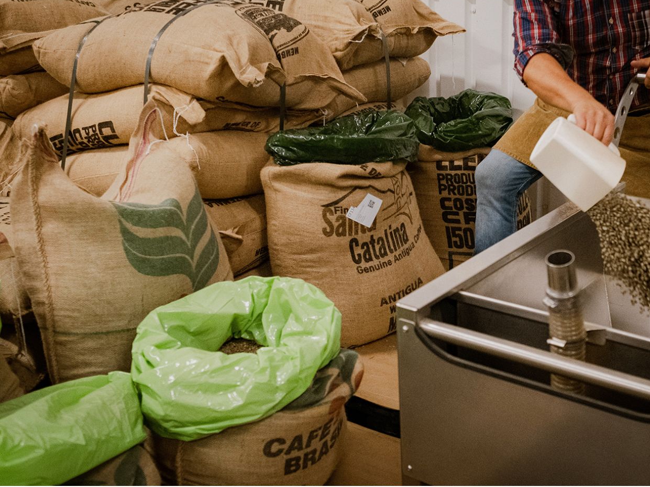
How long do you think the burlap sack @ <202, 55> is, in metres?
approximately 0.92 meters
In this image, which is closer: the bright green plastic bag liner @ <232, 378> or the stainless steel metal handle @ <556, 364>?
the stainless steel metal handle
